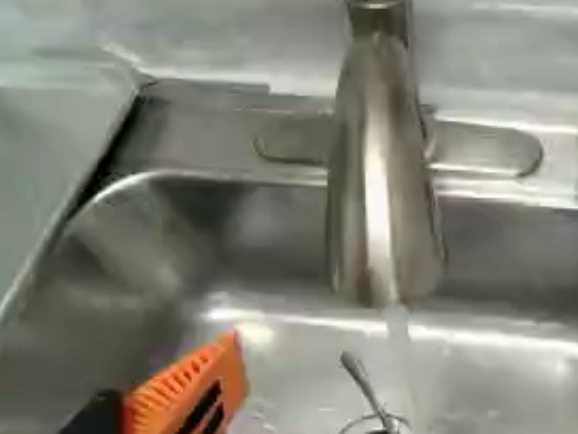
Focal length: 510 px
(1) depth of the spot at (566, 260)
[inches] Leave out the unit.
Solution: 16.5
(2) How far is the faucet near (383, 175) from where the picture was taken? [inches] Leave out the unit.
Solution: 7.9
(3) camera-to-spot at (430, 401) minus camera-to-spot at (481, 149)? [inches] Leave out the unit.
Solution: 4.0
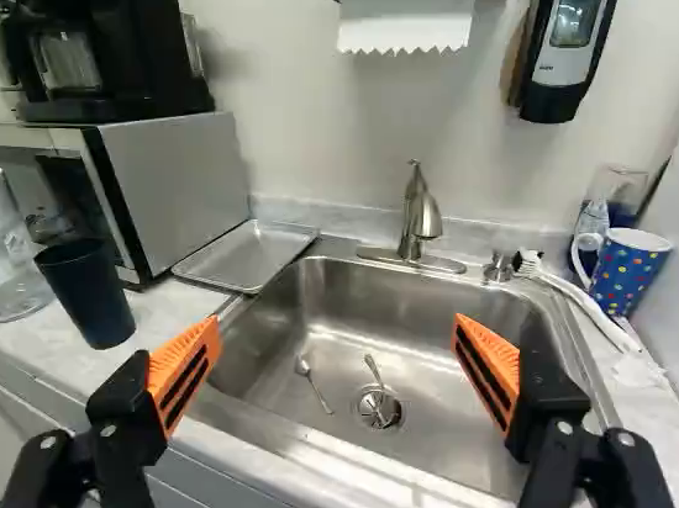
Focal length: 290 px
(4) depth of the spot at (217, 350)
[inches] Leave out the unit.
Solution: 7.1
(5) How far is the spot at (337, 389) from where the picture was taken? [inches] Leave out the unit.
Solution: 25.4
(6) camera-to-microwave near (179, 188) minus camera-to-counter near (30, 345)? [inches] Leave out the unit.
Solution: 5.9
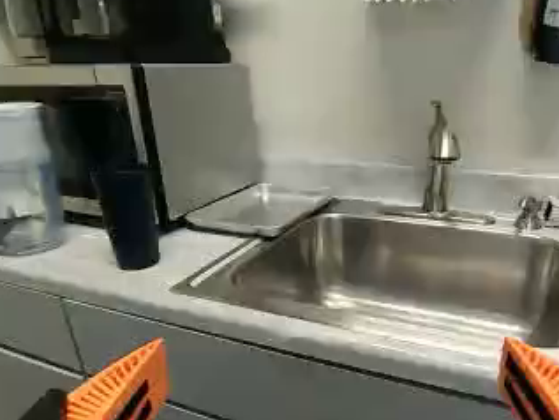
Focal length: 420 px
(7) depth of the shallow tray near (258, 209)
[inches] Leave out the unit.
Solution: 40.2
(8) How far is the microwave near (198, 133) from where the picture was taken? [inches] Leave out the unit.
Solution: 36.7
(9) camera-to-sink near (422, 272) minus camera-to-spot at (524, 389)? [inches] Leave out the unit.
Solution: 29.3
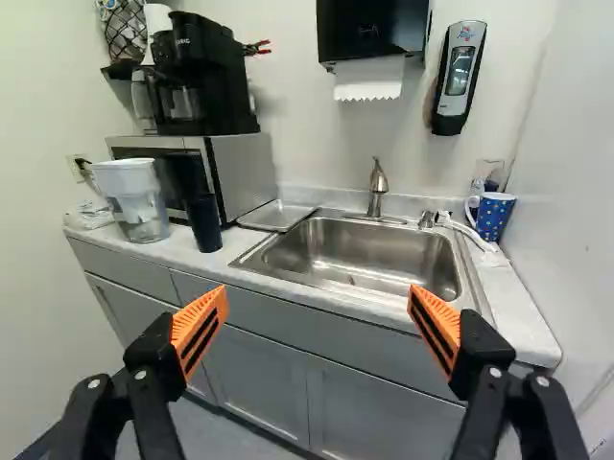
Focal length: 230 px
(10) depth of the counter near (197, 263)
[inches] Leave out the unit.
Solution: 25.4
(11) How far is the pitcher near (140, 200) from where the picture was taken? [inches] Leave out the unit.
Solution: 27.4
